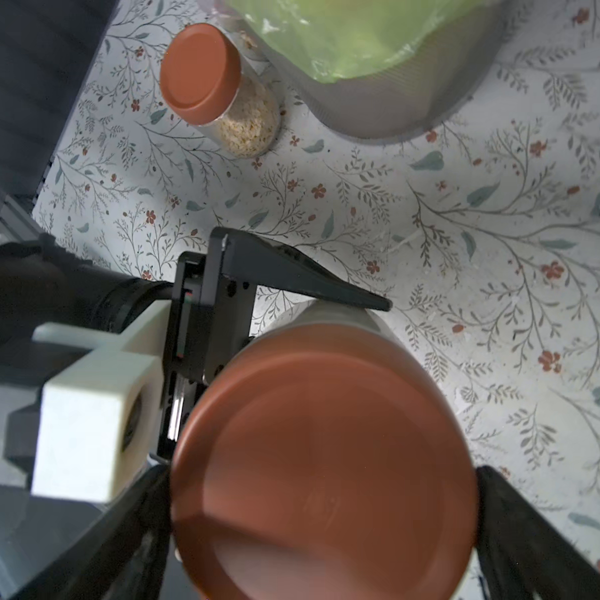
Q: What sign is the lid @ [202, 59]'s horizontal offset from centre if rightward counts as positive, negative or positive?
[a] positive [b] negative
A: b
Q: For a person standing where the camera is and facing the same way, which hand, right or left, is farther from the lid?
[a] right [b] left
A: a
